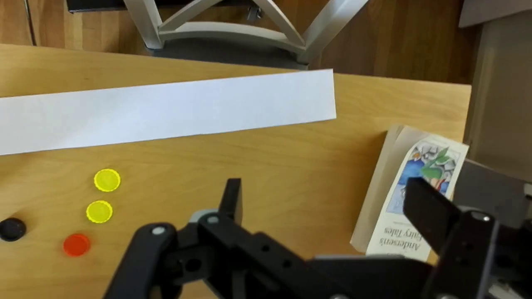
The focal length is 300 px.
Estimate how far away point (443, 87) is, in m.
0.490
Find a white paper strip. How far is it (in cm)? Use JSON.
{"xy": [187, 106], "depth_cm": 42.5}
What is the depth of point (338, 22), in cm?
51.7
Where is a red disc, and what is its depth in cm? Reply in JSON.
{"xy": [77, 244], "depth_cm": 42.4}
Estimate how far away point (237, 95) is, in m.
0.435
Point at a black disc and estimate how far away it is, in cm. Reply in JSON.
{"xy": [13, 229], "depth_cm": 40.4}
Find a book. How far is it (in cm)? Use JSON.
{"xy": [392, 217], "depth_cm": 45.0}
